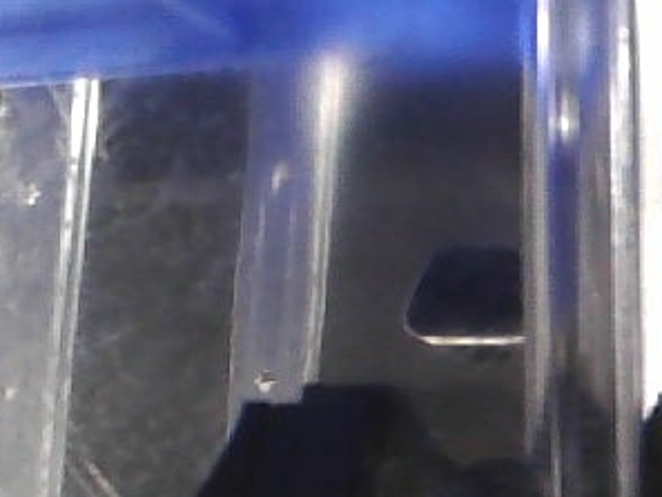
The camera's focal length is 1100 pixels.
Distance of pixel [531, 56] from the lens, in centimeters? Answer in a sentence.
Pixel [531, 56] sits 13.4 centimeters from the camera.
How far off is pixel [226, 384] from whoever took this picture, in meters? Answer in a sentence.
Relative to the camera, pixel [226, 384] sits at a depth of 0.152 meters.
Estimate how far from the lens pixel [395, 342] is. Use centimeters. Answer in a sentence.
In this image, the depth of pixel [395, 342] is roughly 14.4 centimeters.
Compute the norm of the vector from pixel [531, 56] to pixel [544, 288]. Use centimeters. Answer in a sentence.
The real-world distance between pixel [531, 56] and pixel [544, 288] is approximately 3.0 centimeters.
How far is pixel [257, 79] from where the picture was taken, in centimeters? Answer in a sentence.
Measured from the camera, pixel [257, 79] is 15.9 centimeters away.
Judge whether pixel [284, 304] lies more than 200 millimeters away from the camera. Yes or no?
no
